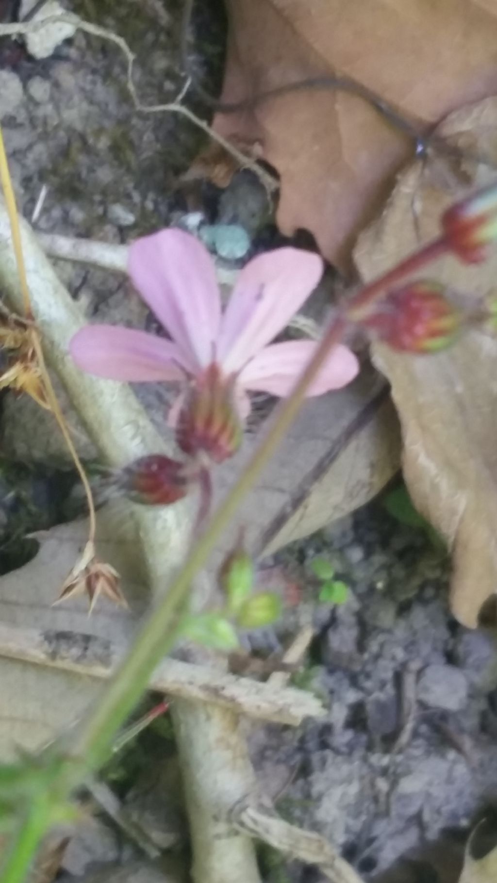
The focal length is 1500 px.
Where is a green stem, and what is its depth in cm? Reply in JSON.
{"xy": [182, 583], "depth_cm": 7.9}
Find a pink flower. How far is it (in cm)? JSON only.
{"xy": [210, 327], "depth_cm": 9.4}
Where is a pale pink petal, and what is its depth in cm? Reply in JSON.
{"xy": [179, 289], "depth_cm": 9.4}
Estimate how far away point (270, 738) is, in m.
0.131
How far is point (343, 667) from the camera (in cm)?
13.3
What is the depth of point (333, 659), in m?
0.133
